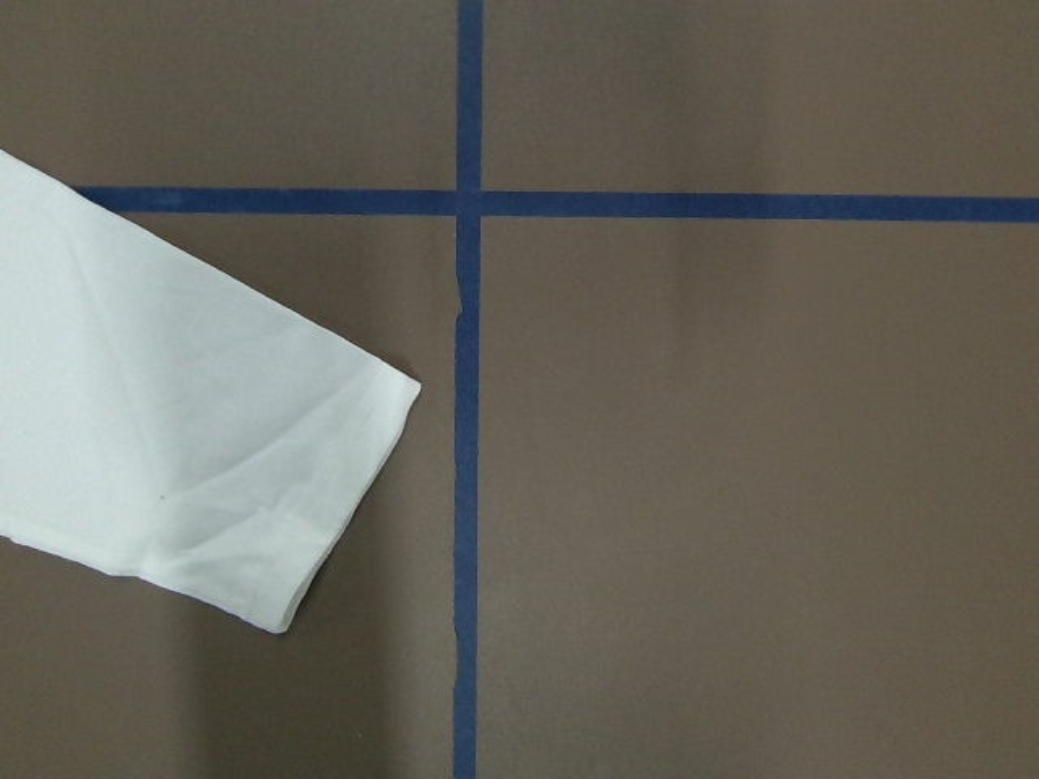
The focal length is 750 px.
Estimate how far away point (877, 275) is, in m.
0.306
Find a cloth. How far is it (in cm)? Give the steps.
Pixel: (197, 437)
Edge pixels: (57, 553), (213, 269)
Size in pixels = sqrt((213 - 57)^2 + (553 - 269)^2) = 324 px
Actual size ≈ 13.8 cm
Depth = focal length * actual size / size in pixels = 750 * 13.8 / 324 = 31.9 cm
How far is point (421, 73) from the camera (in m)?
0.296
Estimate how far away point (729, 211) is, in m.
0.303
